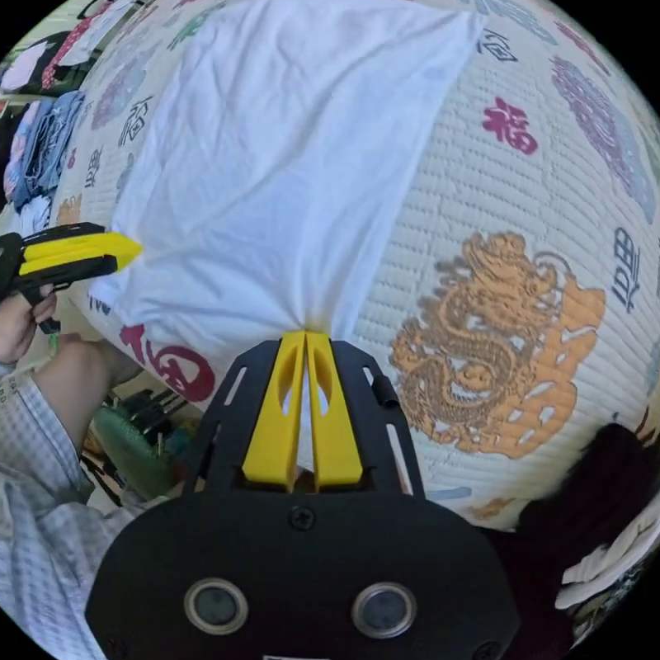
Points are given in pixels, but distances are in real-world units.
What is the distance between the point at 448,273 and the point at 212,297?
158 mm

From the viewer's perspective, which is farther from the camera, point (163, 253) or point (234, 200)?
point (163, 253)

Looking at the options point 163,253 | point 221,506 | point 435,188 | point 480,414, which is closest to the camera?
point 221,506

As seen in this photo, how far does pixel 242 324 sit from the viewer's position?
15.7 cm

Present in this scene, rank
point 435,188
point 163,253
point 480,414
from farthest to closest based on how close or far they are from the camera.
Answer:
point 163,253
point 480,414
point 435,188

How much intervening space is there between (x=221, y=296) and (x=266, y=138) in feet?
0.379

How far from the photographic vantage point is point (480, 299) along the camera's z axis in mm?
119

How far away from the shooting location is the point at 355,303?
13.7cm

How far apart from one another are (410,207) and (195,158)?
16.4 cm

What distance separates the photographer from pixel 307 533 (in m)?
0.039

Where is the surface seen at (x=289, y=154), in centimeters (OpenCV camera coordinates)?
(-2.3, -11.1, 12.1)

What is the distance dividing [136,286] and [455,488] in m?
0.342

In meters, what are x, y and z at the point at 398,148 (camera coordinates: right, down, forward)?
(0.042, -0.105, 0.109)

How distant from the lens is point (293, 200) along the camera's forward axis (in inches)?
5.07

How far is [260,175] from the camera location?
0.128 m

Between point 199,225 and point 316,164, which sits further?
point 199,225

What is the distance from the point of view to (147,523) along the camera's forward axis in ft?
0.105

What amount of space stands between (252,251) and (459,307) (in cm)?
13.5

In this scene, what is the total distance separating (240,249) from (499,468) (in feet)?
0.856

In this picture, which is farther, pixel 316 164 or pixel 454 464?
pixel 454 464

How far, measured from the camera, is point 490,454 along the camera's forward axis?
139mm

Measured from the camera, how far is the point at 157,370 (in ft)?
0.661

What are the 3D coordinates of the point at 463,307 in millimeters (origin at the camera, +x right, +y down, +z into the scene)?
(77, -14, 123)
